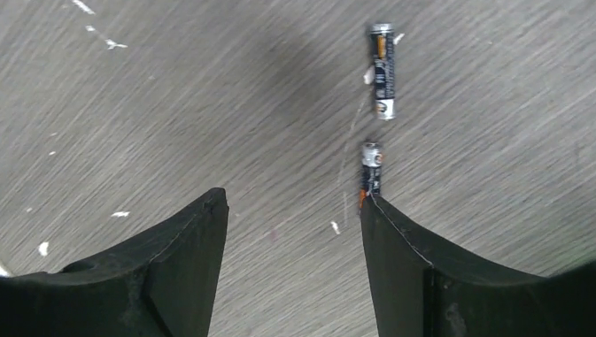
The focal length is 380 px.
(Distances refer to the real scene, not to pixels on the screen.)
The spot at pixel <576, 19> lies at a distance from the spot at pixel <5, 92> of about 11.1 in.
Taking depth into account, the spot at pixel <420, 61> and the spot at pixel <337, 264> are 4.6 in apart.
The camera sees the spot at pixel <65, 50> at a depth of 7.7 in.
The distance from the camera to the spot at pixel <337, 264> comes out to 8.4 in.
In this image, the depth of the spot at pixel <54, 157> is roughly 8.6 in.
Between the spot at pixel <576, 19> and the spot at pixel <583, 213>, the one that comes first in depth is the spot at pixel <576, 19>.
